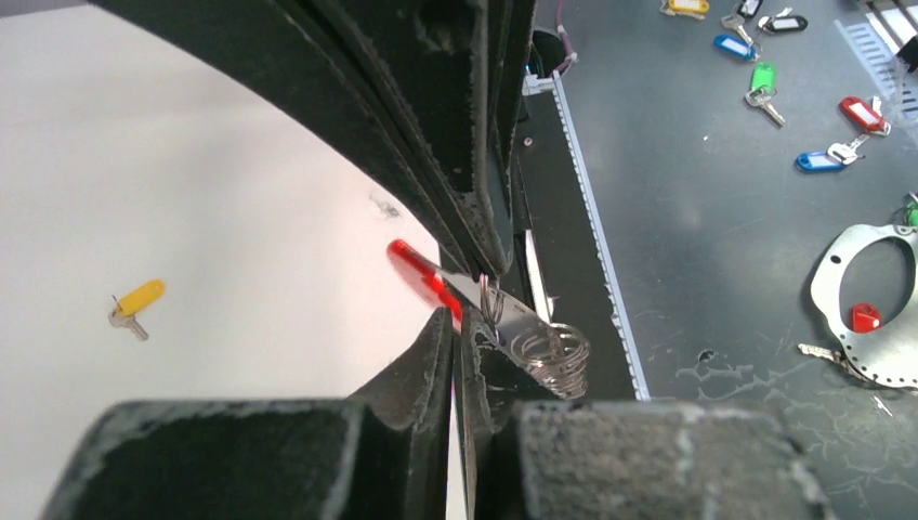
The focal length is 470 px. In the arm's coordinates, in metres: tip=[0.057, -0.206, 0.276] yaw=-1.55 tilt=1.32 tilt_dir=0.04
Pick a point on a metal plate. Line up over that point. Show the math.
Metal plate: pixel (881, 351)
Going straight down, the gripper lands at: (456, 317)
Offset right in the picture ≈ 0.330 m
Offset up in the picture ≈ 0.045 m, after correcting for the viewing angle (in raw pixels, the point is below the landing spot)
Picture right, in the arm's axes = (cos(yaw), sin(yaw)) = (cos(-1.55), sin(-1.55)) = (0.021, -1.000)
Picture up, in the arm's axes = (-sin(yaw), cos(yaw)) = (1.000, 0.021)
Move = offset right × picture right + offset up × picture up = 0.330 × (0.021, -1.000) + 0.045 × (1.000, 0.021) = (0.052, -0.329) m
Target = tip + move = (0.057, -0.206) + (0.052, -0.329) = (0.109, -0.535) m
Distance to move = √(0.052² + (-0.329)²) = 0.333 m
Lined up already (within 0.02 m)? 0.333 ≥ 0.02, so no
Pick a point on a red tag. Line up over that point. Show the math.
Red tag: pixel (865, 314)
Going straight down, the gripper lands at: (456, 317)
Offset right in the picture ≈ 0.333 m
Offset up in the picture ≈ 0.078 m
Picture right, in the arm's axes = (cos(yaw), sin(yaw)) = (cos(-1.55), sin(-1.55)) = (0.021, -1.000)
Picture up, in the arm's axes = (-sin(yaw), cos(yaw)) = (1.000, 0.021)
Move = offset right × picture right + offset up × picture up = 0.333 × (0.021, -1.000) + 0.078 × (1.000, 0.021) = (0.085, -0.331) m
Target = tip + move = (0.057, -0.206) + (0.085, -0.331) = (0.142, -0.537) m
Distance to move = √(0.085² + (-0.331)²) = 0.342 m
Lined up already (within 0.02 m)? 0.342 ≥ 0.02, so no
